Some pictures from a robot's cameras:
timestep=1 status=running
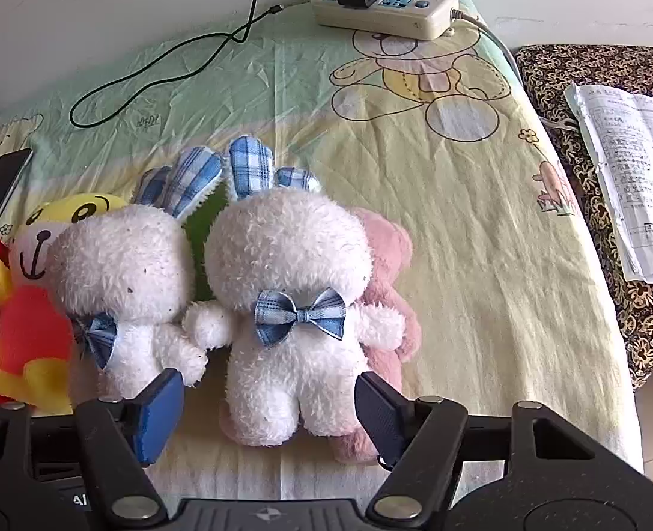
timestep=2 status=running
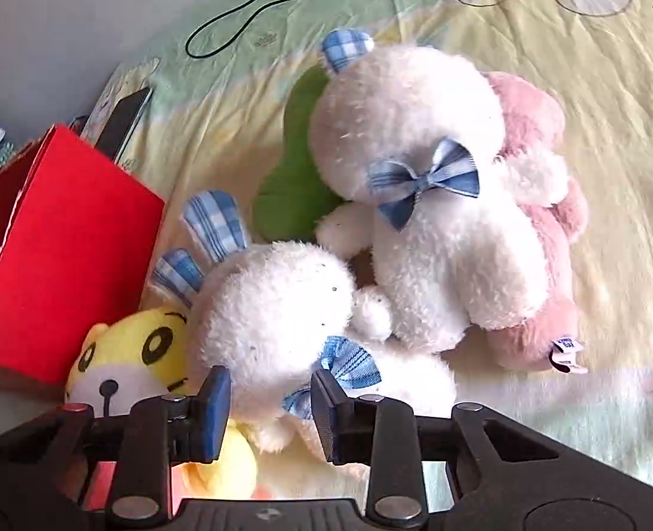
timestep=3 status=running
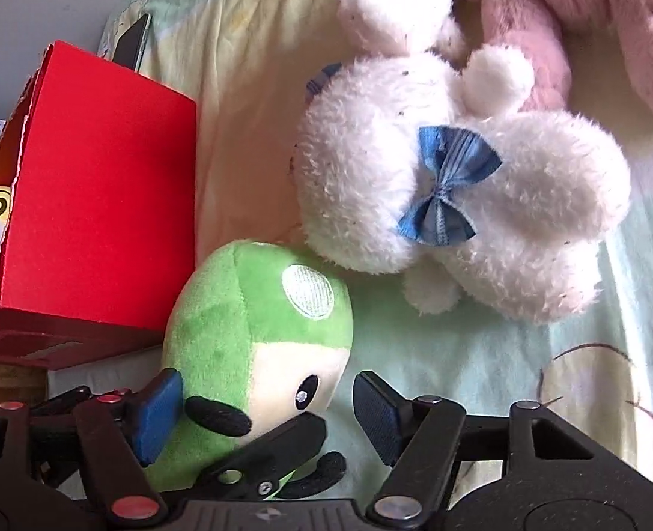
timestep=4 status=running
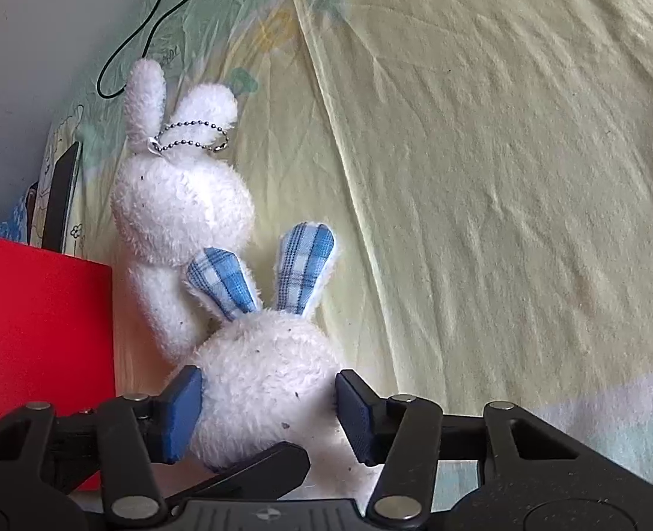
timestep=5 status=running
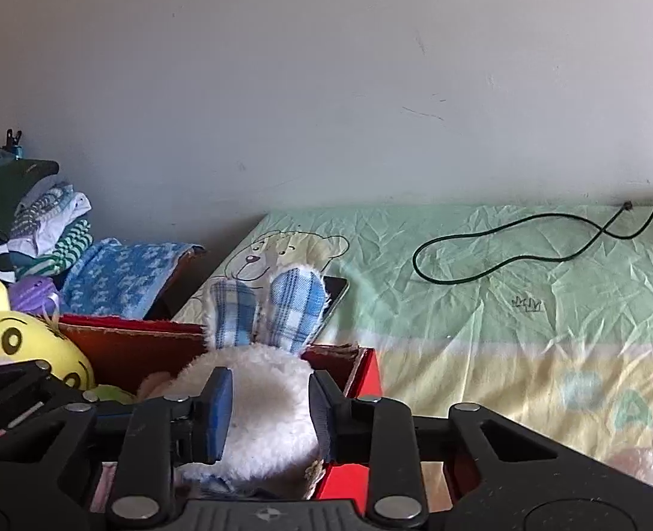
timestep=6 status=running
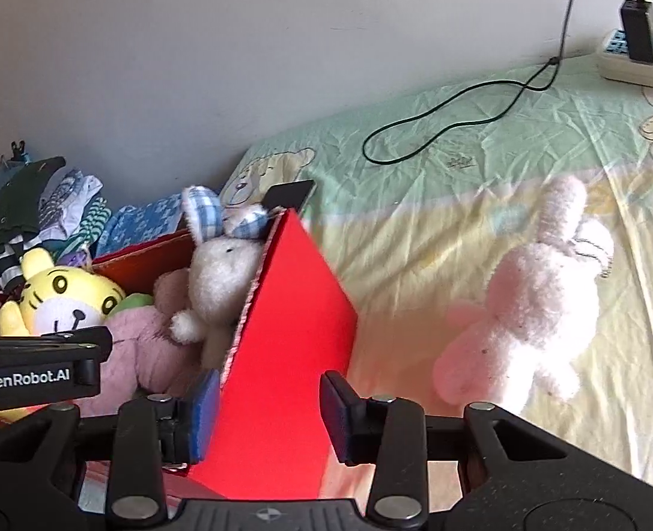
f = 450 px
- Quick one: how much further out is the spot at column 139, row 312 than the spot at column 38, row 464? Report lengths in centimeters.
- 25.5 cm farther.
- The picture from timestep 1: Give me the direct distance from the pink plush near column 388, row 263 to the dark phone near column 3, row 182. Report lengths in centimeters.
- They're about 49.8 cm apart.
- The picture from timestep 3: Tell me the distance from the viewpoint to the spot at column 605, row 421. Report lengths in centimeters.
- 12.7 cm from the camera.
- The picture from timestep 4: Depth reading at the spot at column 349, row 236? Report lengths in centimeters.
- 21.2 cm.
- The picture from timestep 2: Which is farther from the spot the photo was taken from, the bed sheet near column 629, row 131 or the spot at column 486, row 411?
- Farther: the bed sheet near column 629, row 131
